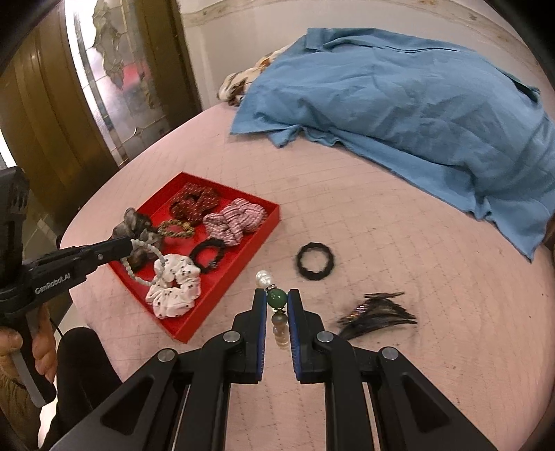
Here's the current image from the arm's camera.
Q: What's the span of the pink checked scrunchie at [241, 217] along its longest direction? Answer in a sentence.
A: It's about 9.2 cm long.
